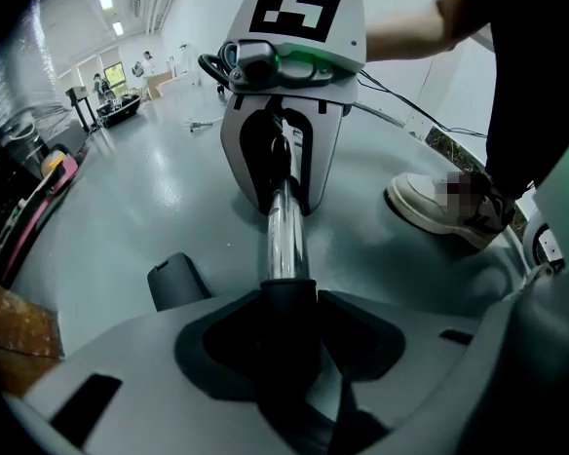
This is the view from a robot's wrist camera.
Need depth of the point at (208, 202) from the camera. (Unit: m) Estimated at 0.189 m.
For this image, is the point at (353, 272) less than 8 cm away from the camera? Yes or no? No.
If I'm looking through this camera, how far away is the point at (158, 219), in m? Roughly 0.168 m from the viewpoint.
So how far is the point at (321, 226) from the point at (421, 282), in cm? The distance is about 15.3 cm.
